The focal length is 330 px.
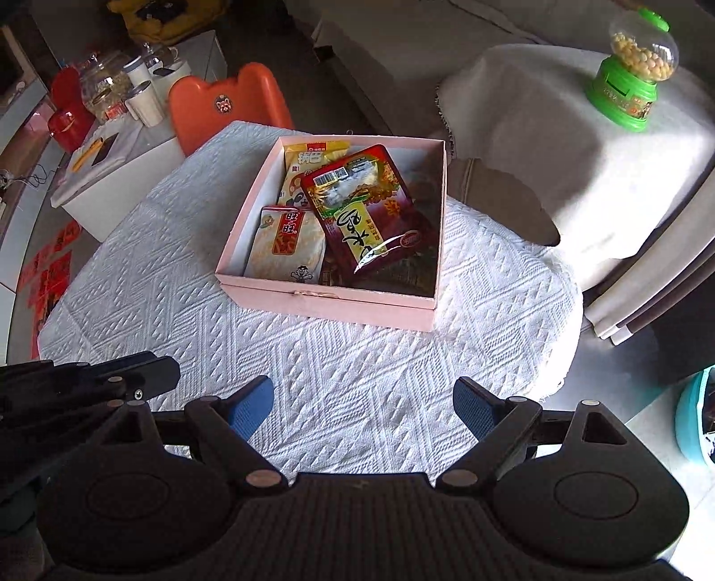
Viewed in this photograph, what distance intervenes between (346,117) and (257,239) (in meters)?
1.13

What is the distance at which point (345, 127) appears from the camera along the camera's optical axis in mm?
1196

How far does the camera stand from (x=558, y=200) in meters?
0.30

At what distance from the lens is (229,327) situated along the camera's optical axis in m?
0.33

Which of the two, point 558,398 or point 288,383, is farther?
point 558,398

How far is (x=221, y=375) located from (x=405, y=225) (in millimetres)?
235

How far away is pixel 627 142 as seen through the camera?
0.815 ft

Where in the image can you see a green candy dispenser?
(634, 71)

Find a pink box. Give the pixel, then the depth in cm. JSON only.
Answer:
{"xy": [330, 300], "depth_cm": 27.8}

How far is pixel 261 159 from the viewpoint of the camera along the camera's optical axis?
0.44 m

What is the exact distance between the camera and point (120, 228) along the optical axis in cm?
42.4

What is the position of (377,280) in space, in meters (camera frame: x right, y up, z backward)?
(0.014, 0.020, -0.315)

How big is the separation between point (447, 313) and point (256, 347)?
192 mm

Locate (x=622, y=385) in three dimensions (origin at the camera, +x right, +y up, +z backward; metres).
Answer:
(0.760, -0.242, -0.732)

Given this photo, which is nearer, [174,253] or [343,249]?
[343,249]

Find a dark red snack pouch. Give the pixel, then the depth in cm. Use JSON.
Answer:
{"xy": [364, 210], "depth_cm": 31.1}

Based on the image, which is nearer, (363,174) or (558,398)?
(363,174)

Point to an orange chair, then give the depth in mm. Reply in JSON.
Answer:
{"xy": [228, 105], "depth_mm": 639}

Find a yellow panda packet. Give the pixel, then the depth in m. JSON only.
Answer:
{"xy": [308, 165], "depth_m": 0.354}

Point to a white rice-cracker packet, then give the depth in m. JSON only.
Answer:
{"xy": [286, 250], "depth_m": 0.316}

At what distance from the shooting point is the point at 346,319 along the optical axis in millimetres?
314

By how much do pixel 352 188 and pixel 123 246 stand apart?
36.7 cm

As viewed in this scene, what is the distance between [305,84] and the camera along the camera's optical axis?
139.1 cm
